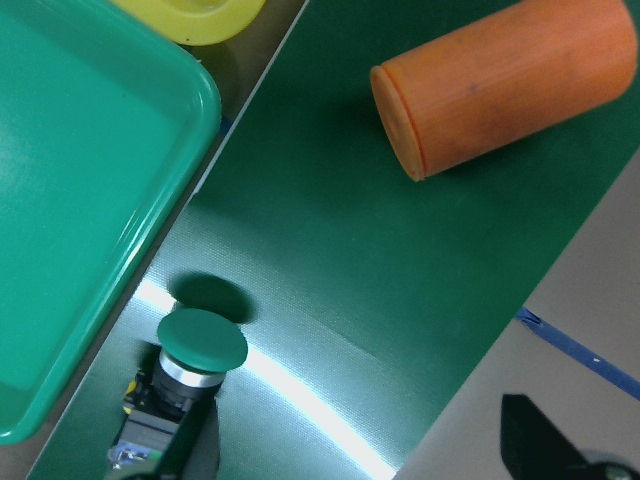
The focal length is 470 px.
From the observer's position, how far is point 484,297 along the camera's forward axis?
20.8 centimetres

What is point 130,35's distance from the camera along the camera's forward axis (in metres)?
0.22

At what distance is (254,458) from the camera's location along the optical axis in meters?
0.22

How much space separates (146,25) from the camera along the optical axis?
0.22 meters

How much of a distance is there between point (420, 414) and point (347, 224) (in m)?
0.10

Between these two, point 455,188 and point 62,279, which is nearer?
point 455,188

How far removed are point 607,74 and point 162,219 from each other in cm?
20.2

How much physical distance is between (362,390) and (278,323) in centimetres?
5.1

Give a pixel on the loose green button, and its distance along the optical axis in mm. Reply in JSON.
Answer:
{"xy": [195, 365], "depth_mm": 189}

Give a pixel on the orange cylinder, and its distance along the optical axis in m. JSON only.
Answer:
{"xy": [500, 90], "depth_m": 0.152}

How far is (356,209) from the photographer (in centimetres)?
20.1

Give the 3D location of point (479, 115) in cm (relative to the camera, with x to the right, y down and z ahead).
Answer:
(5.2, -4.2, 15.5)

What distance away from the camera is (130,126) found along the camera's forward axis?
25.2cm

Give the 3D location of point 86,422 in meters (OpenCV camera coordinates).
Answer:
(-0.111, 0.086, 0.218)

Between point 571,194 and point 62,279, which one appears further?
point 62,279

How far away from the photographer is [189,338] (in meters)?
0.19

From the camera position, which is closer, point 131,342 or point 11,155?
point 131,342

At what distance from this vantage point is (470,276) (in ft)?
0.68

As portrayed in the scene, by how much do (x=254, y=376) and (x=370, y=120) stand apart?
0.412ft
